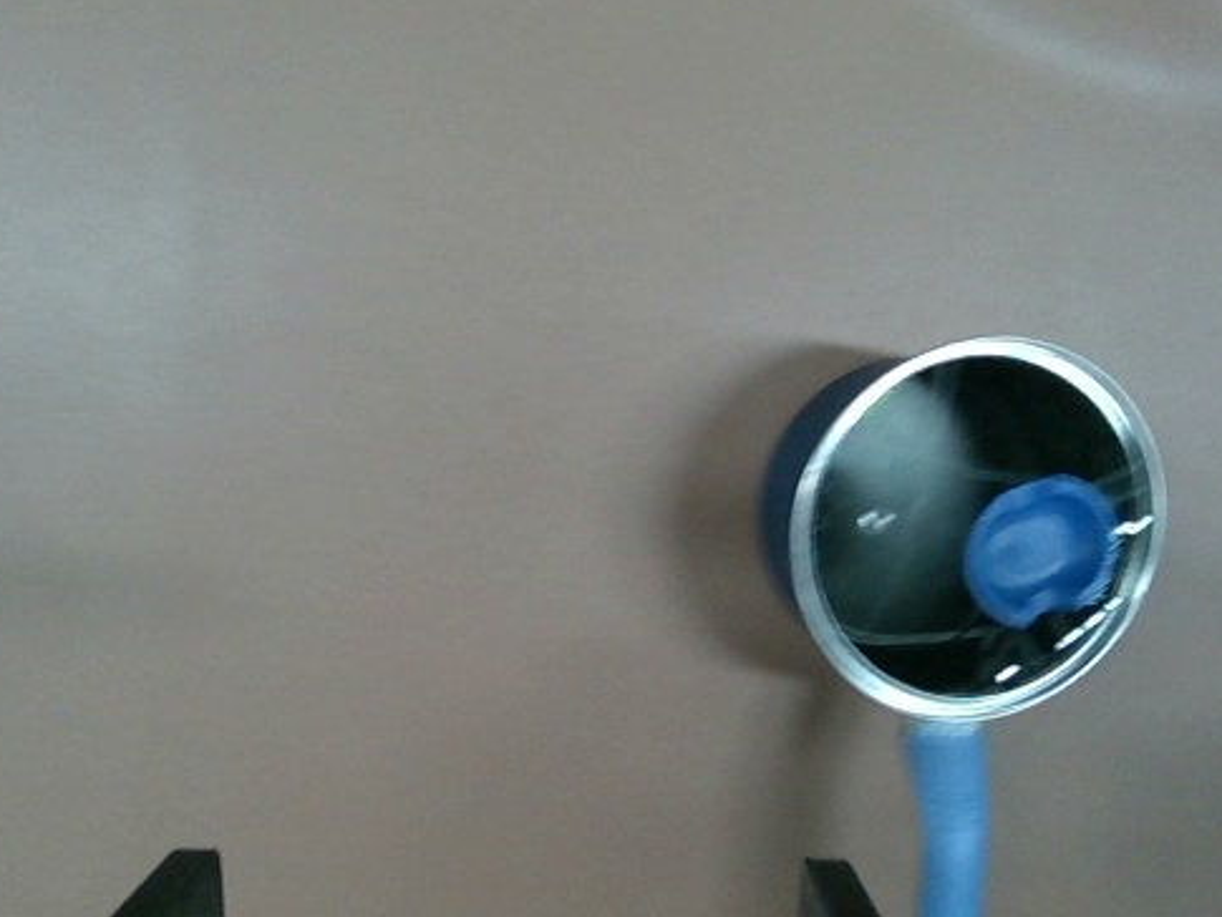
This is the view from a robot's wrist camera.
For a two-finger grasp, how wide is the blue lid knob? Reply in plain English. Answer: Close to 6.3 centimetres.
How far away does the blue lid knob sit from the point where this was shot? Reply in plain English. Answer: It's about 38.6 centimetres away.
